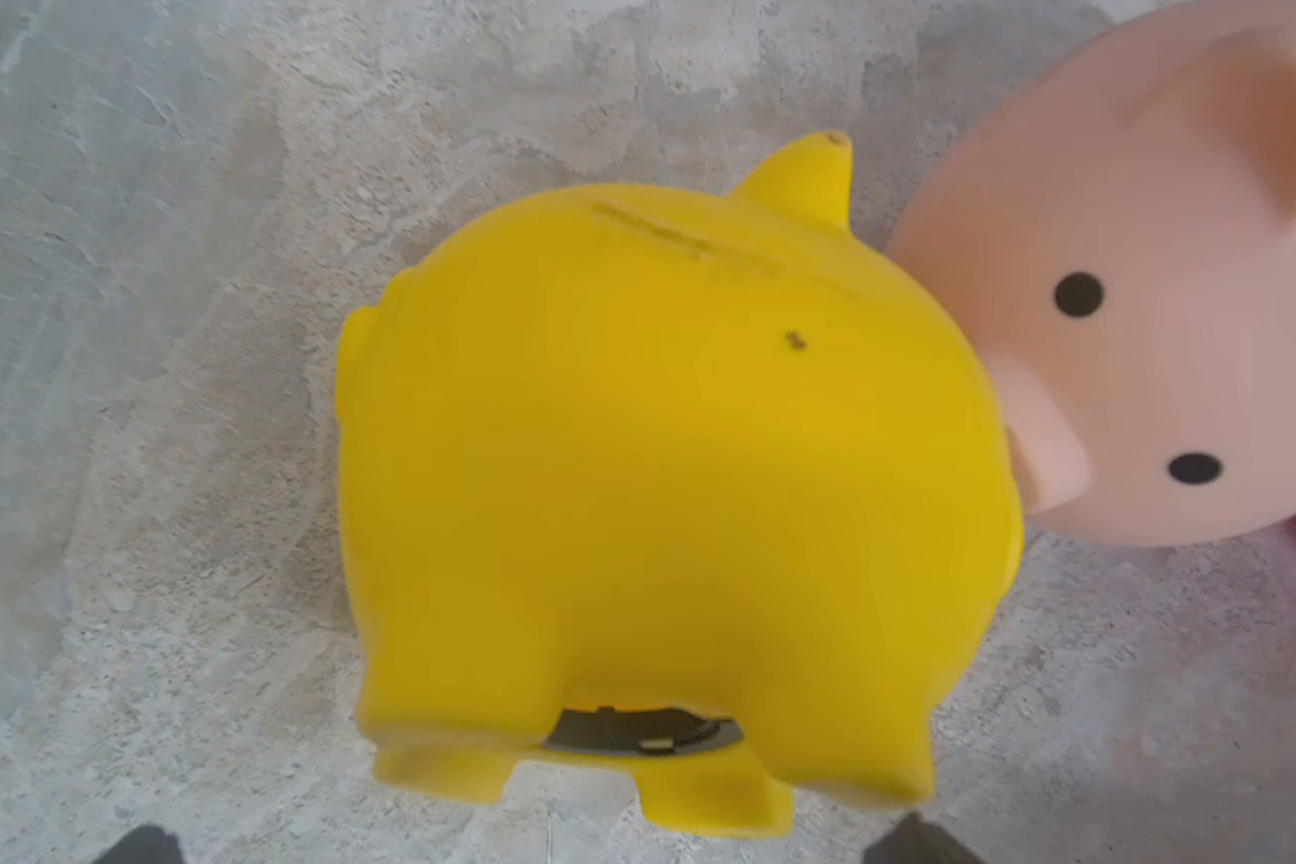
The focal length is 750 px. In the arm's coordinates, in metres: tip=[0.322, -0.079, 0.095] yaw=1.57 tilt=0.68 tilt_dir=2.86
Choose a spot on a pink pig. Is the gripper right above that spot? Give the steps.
Pink pig: pixel (1217, 243)
Going straight down, the gripper lands at: (464, 724)
Error right in the picture ~ 0.118 m
Error up in the picture ~ 0.085 m
Picture right, in the arm's axes = (cos(yaw), sin(yaw)) = (cos(1.57), sin(1.57)) = (0.001, 1.000)
Picture up, in the arm's axes = (-sin(yaw), cos(yaw)) = (-1.000, 0.001)
Move = error right * picture right + error up * picture up = 0.118 * (0.001, 1.000) + 0.085 * (-1.000, 0.001) = (-0.085, 0.118) m
Goal = tip + move = (0.322, -0.079) + (-0.085, 0.118) = (0.237, 0.039) m
Length of the move = sqrt((-0.085)**2 + 0.118**2) = 0.145 m
Lined up (within 0.02 m)? 0.145 >= 0.02, so no
